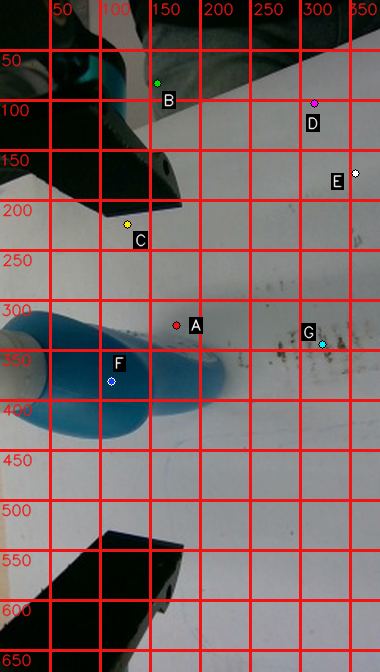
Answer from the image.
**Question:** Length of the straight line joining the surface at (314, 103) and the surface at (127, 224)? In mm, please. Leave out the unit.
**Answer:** 191

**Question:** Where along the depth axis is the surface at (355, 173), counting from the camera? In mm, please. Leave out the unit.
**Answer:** 269

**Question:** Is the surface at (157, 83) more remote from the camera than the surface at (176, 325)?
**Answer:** Yes

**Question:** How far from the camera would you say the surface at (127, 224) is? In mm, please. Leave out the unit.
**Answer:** 335

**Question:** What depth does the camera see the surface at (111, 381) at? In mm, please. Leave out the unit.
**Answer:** 146

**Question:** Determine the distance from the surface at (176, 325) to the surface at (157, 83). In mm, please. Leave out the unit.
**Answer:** 318

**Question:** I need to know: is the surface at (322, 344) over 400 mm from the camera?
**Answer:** No

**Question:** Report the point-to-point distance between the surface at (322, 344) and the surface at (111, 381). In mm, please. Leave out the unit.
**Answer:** 184

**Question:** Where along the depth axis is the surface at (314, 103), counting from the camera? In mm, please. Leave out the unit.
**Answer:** 283

